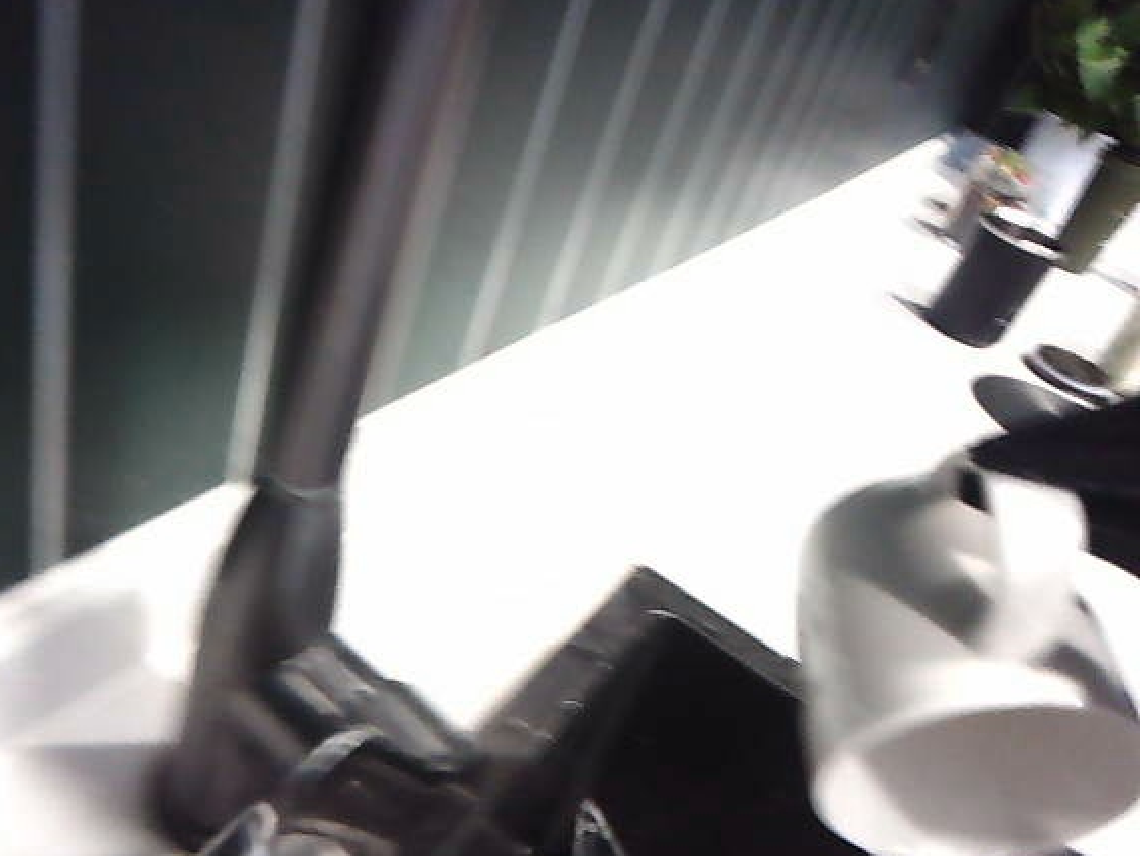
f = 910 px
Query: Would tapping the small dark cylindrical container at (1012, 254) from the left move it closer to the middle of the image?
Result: No.
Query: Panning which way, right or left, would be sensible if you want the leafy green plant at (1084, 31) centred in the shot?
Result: Right.
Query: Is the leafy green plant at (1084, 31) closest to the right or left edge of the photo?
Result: Right.
